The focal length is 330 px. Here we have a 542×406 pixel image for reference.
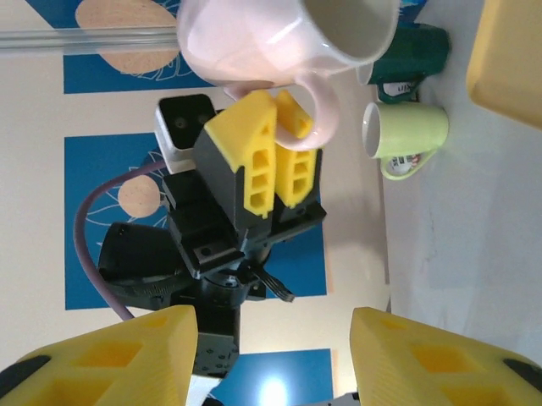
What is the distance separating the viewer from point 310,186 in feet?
0.653

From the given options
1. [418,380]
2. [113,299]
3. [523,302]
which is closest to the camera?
[418,380]

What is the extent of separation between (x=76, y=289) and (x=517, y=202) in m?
0.861

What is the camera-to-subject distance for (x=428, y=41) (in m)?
0.448

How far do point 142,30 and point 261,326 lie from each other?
2.471 ft

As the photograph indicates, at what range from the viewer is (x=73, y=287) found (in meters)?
0.778

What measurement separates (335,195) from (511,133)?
46.7 cm

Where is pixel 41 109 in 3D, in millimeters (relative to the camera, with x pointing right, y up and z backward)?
(-556, 229, -806)

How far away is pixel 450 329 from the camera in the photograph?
49.6 centimetres

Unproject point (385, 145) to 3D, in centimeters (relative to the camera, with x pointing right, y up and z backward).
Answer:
(16.2, 8.1, -46.2)

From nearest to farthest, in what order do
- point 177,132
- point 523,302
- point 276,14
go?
point 276,14 → point 177,132 → point 523,302

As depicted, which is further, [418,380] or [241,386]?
[241,386]

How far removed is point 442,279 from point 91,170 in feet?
2.554

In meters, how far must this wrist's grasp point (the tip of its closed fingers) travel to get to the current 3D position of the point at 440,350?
0.042

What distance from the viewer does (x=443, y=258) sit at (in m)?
0.504

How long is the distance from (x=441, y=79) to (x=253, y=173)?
1.441 ft

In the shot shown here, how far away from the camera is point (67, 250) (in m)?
0.784

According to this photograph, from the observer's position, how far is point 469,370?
0.061m

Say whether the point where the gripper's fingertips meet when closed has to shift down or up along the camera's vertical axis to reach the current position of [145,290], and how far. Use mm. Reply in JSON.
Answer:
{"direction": "down", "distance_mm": 37}

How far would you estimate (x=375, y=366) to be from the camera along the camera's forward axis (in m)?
0.074

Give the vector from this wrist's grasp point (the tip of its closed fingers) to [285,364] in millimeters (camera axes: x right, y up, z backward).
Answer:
(37, -345, -679)

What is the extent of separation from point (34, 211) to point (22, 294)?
19.7 centimetres

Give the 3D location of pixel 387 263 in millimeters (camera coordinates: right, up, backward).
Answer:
(284, -146, -798)

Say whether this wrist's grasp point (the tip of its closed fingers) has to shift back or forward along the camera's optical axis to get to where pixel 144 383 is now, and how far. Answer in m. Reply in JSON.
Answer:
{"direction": "back", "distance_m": 0.035}

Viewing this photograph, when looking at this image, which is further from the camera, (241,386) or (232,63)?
(241,386)

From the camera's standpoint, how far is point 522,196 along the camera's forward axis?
13.55 inches

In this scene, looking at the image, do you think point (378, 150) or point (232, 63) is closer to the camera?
point (232, 63)
